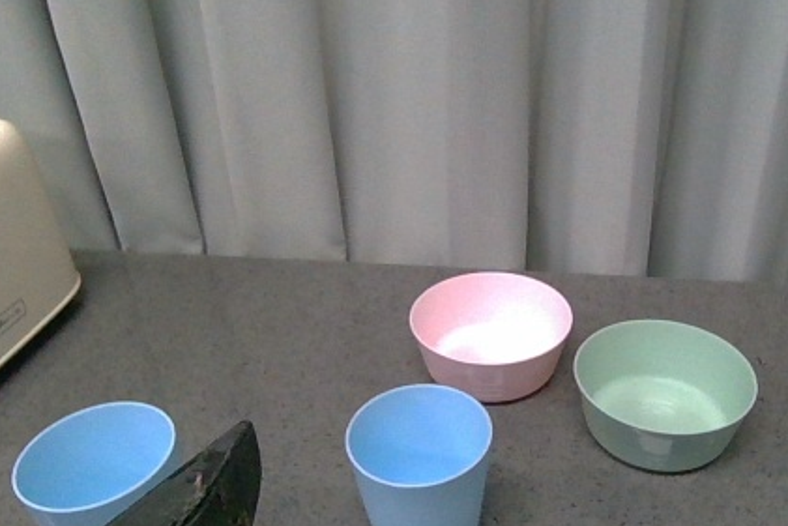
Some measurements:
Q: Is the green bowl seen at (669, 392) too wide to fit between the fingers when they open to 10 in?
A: No
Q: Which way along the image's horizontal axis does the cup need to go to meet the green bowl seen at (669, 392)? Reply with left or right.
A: Right
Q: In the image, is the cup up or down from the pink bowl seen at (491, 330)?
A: Down
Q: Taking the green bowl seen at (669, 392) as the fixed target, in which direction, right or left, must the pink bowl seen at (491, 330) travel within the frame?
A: Right
